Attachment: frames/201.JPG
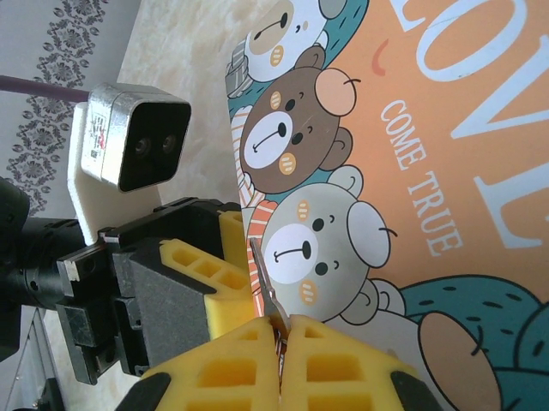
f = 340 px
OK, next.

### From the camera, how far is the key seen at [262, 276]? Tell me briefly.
Looks like 11 centimeters.

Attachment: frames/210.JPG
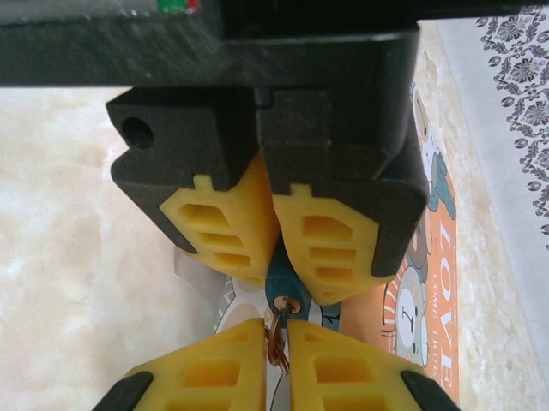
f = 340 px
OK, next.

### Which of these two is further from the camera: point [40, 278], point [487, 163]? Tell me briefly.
I think point [487, 163].

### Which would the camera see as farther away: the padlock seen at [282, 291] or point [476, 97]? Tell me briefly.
Point [476, 97] is deeper.

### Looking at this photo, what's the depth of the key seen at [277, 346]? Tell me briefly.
That's 9 centimeters.

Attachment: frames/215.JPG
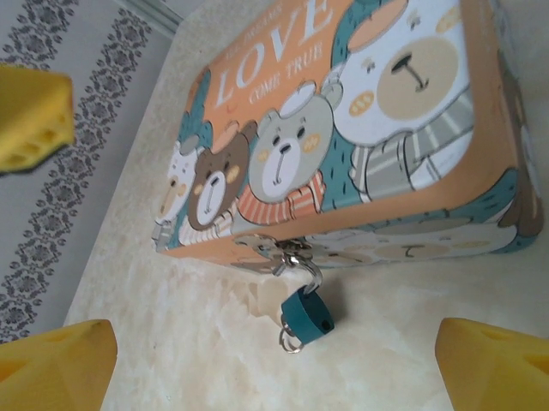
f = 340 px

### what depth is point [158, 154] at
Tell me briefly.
Roughly 50 centimeters.

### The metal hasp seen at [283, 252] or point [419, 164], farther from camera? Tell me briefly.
Looks like the metal hasp seen at [283, 252].

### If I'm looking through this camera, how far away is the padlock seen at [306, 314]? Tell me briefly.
I'd say 16 centimeters.

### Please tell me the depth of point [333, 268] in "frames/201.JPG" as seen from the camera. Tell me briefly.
Point [333, 268] in "frames/201.JPG" sits about 10 centimeters away.

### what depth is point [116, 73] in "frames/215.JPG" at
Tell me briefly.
Its depth is about 69 centimeters.

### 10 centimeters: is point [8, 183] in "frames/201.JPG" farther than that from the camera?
yes

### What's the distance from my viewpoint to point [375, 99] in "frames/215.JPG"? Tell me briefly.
It's roughly 10 centimeters from the lens.

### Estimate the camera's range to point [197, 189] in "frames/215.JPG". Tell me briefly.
It's 17 centimeters away.

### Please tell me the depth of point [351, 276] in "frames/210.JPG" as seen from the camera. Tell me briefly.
Around 8 centimeters.

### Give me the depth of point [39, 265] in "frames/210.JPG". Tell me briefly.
Estimated at 14 centimeters.

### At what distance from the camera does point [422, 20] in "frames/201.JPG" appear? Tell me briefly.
It's 9 centimeters away.

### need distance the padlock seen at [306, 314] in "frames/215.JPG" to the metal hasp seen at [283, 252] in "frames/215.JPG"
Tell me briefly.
Straight line: 3 centimeters.

